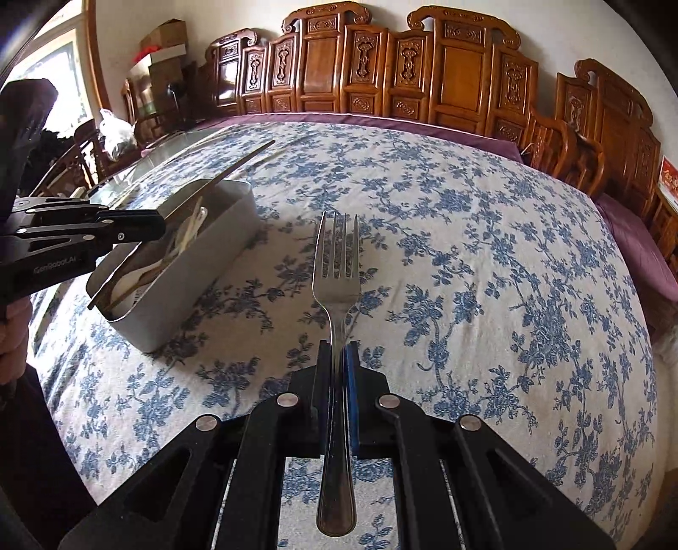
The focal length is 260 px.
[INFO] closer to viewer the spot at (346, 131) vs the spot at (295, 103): the spot at (346, 131)
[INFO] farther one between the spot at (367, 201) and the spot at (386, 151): the spot at (386, 151)
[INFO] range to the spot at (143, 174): 52.8 centimeters
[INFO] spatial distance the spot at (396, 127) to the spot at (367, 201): 78.6 centimeters
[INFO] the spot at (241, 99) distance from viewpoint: 126.0 centimeters
